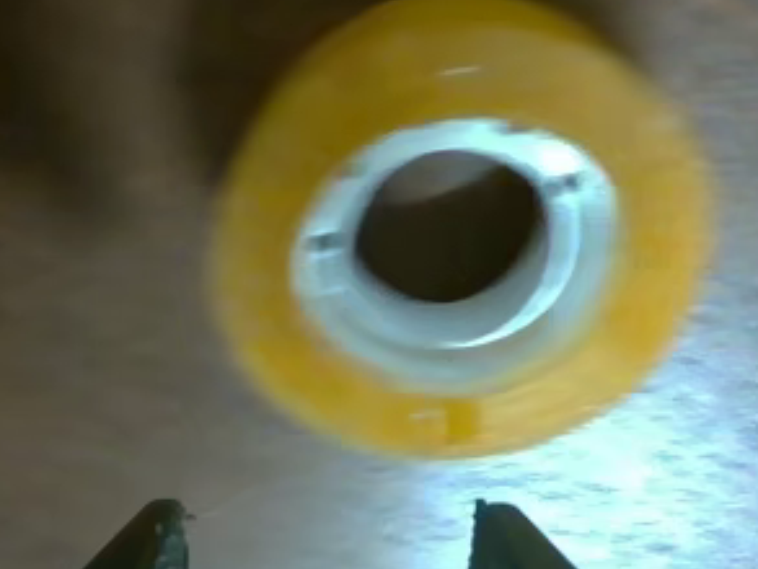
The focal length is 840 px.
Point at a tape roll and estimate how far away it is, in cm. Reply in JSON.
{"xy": [459, 71], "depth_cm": 9.5}
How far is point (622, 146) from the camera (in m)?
0.10
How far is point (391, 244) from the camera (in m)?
0.12
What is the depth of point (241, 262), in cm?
10.6
